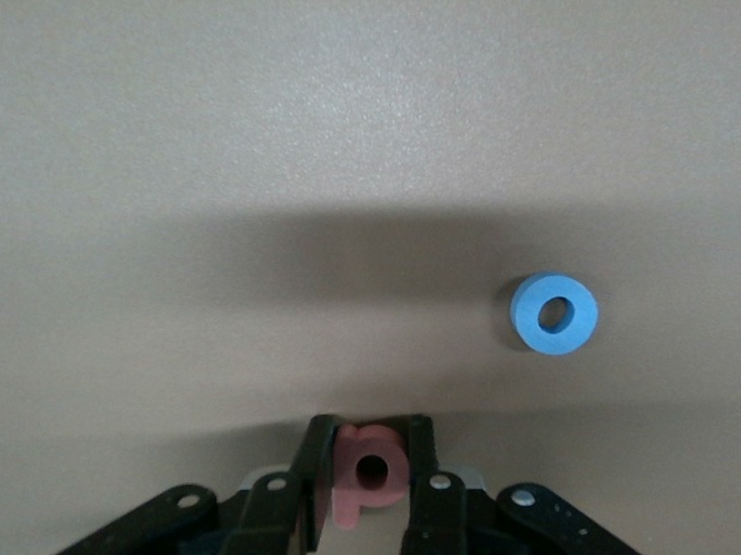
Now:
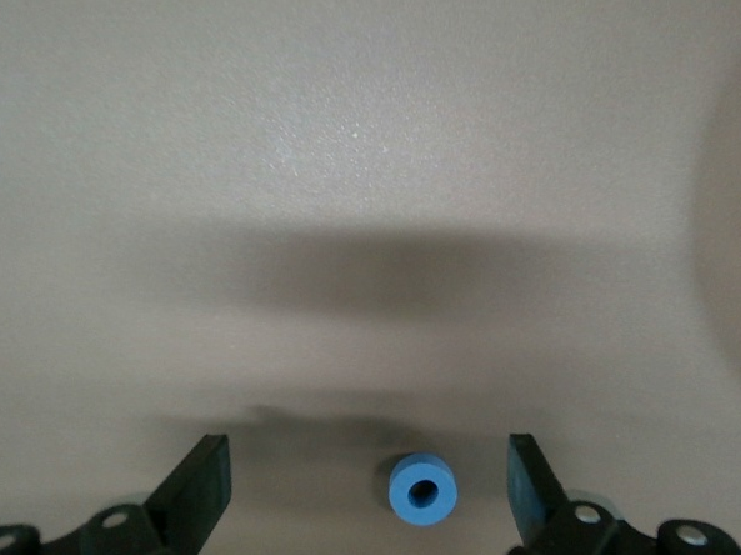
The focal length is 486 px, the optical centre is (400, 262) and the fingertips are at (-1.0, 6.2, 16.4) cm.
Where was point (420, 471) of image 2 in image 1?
[549, 285]
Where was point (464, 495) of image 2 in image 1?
[605, 310]
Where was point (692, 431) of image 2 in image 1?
out of view
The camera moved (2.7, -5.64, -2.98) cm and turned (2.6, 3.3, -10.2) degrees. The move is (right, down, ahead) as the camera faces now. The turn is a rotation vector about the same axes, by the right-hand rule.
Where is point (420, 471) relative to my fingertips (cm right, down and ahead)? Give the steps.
Match in image 1: (549, 285)
Lens distortion: small
With the camera's turn undone = (549, 285) rotated by (-2.6, -3.3, 10.2) degrees = (511, 330)
Parallax in y = 330 - 471 = -141 px
Pixels from centre = 330 - 262 = 68 px
Depth = (focal length × move down - pixels from centre × move ahead) / parallax = (486 × (-5.64) - 68 × (-2.98)) / (-141) = (-2741.04 - (-202.64)) / (-141) = -2538.4 / (-141) = 18.0 cm
Right of the camera = (x - centre x) × depth / focal length = (420 - 400) × 18.0 / 486 = 0.7 cm
Down from the camera = (y - centre y) × depth / focal length = (471 - 262) × 18.0 / 486 = 7.7 cm
Offset = (right, down, depth) - fingertips = (0.7, 7.7, 18.0) - (-1.0, 6.2, 16.4) = (1.7, 1.5, 1.6) cm
Between the fingers? maybe
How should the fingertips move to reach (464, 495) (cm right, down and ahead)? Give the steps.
Match in image 1: (605, 310)
Lens distortion: small
With the camera's turn undone = (605, 310) rotated by (-2.6, -3.3, 10.2) degrees = (561, 364)
Parallax in y = 364 - 495 = -131 px
Pixels from centre = 364 - 262 = 102 px
Depth = (focal length × move down - pixels from centre × move ahead) / parallax = (486 × (-5.64) - 102 × (-2.98)) / (-131) = (-2741.04 - (-303.96)) / (-131) = -2437.08 / (-131) = 18.6 cm
Right of the camera = (x - centre x) × depth / focal length = (464 - 400) × 18.6 / 486 = 2.4 cm
Down from the camera = (y - centre y) × depth / focal length = (495 - 262) × 18.6 / 486 = 8.9 cm
Offset = (right, down, depth) - fingertips = (2.4, 8.9, 18.6) - (-1.0, 6.2, 16.4) = (3.4, 2.7, 2.2) cm
Between the fingers? no
